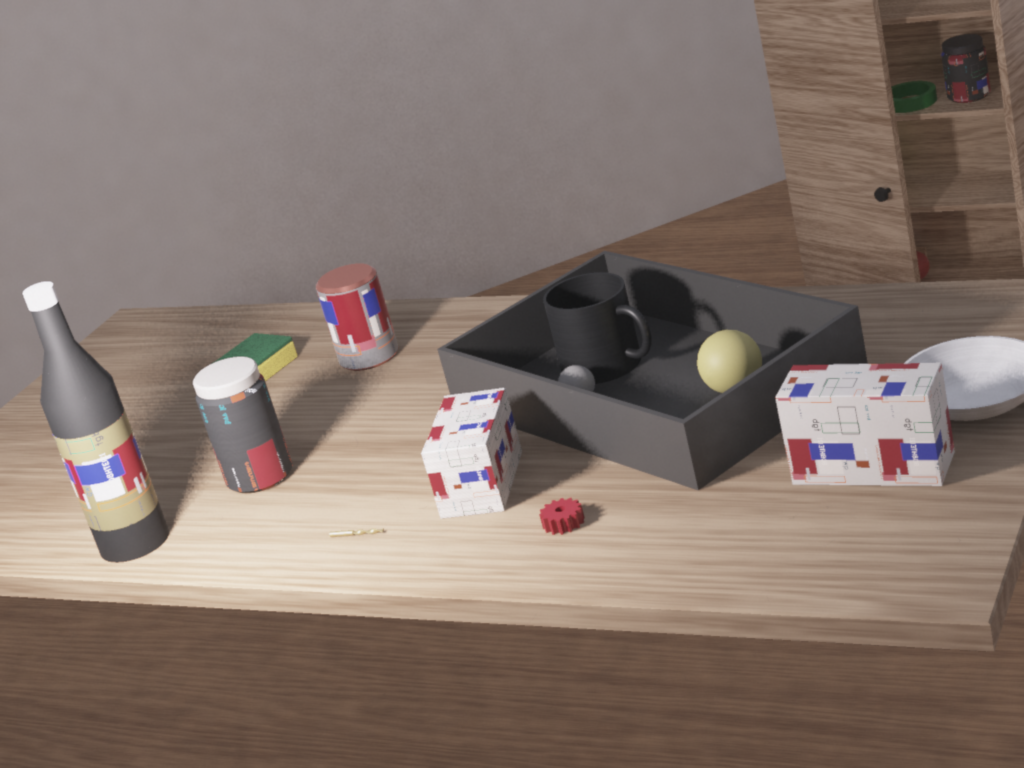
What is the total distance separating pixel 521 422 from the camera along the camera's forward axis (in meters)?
2.002

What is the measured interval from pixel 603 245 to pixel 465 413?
2.836m

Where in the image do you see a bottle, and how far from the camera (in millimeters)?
(95, 439), 1896 millimeters

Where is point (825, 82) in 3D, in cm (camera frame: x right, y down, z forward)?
(56.6, -54.4, 339.9)

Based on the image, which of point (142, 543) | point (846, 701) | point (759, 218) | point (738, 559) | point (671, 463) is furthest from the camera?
point (759, 218)

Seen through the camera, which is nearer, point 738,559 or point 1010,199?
point 738,559

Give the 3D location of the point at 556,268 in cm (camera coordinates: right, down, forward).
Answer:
(11.0, -28.5, 464.7)

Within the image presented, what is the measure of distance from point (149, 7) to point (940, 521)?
2.872 meters

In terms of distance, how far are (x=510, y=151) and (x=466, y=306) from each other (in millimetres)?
2237

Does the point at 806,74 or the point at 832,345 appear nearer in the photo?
the point at 832,345

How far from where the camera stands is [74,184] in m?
4.197

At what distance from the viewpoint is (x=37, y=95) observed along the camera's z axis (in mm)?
4101

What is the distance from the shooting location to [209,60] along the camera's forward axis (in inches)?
165.43

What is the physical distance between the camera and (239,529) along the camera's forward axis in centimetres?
196.3

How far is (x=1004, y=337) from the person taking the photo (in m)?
1.870

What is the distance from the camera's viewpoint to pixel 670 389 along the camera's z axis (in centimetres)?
200.7

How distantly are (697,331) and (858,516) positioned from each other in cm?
45.7

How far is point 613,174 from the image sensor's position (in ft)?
15.224
